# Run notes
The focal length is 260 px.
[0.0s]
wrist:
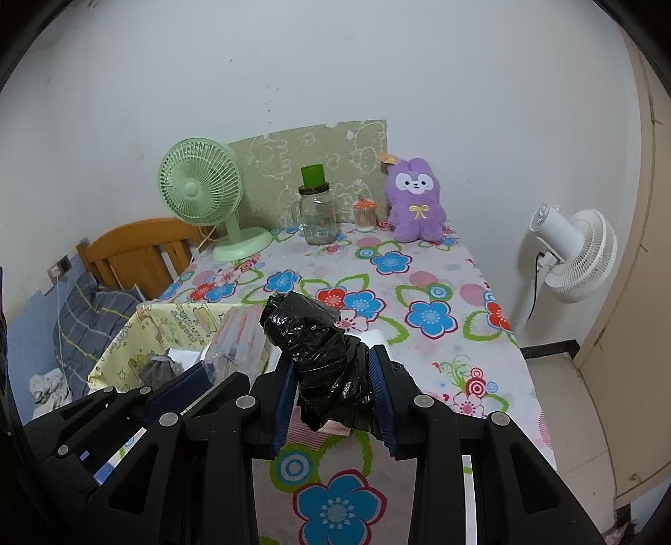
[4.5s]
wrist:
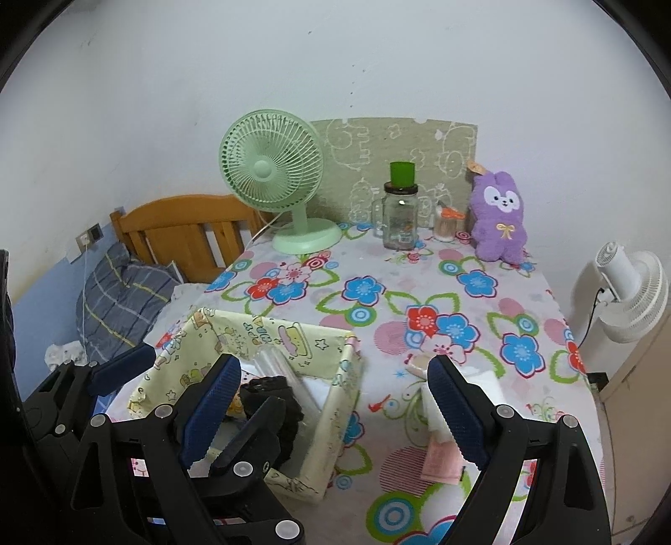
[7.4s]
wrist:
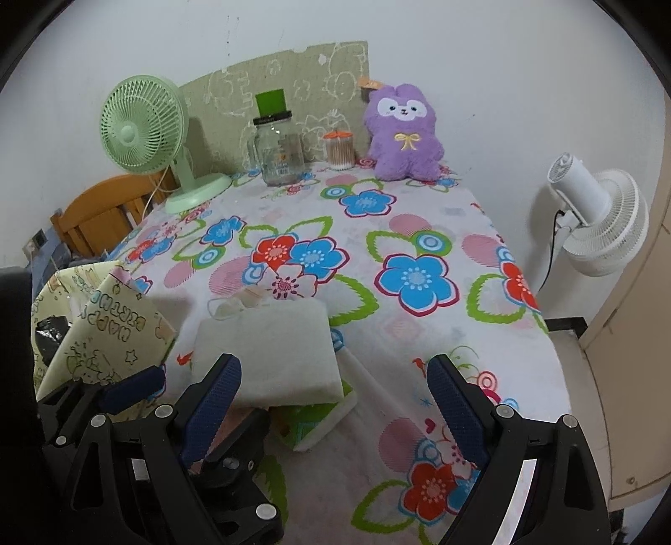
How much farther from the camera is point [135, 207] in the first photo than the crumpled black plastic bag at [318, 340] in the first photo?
25.3 inches
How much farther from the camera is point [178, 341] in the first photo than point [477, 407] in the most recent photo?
10.7 inches
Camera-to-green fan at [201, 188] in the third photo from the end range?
18.6 inches
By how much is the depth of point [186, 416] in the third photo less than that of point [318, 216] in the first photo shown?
20.2 inches
